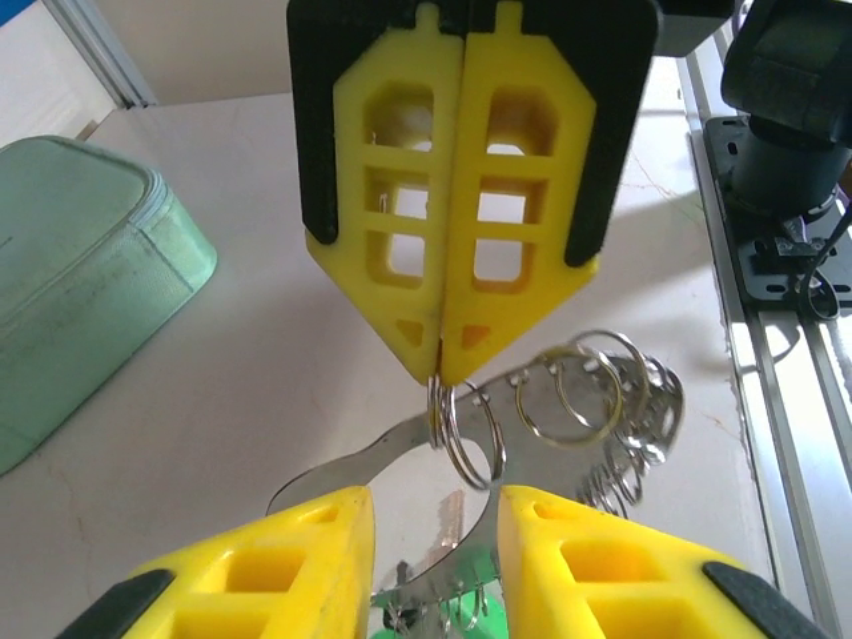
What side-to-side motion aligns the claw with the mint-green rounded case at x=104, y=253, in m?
0.232 m to the left

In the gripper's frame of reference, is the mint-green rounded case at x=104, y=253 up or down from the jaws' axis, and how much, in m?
0.046 m down

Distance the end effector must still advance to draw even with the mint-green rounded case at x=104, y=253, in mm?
around 281 mm

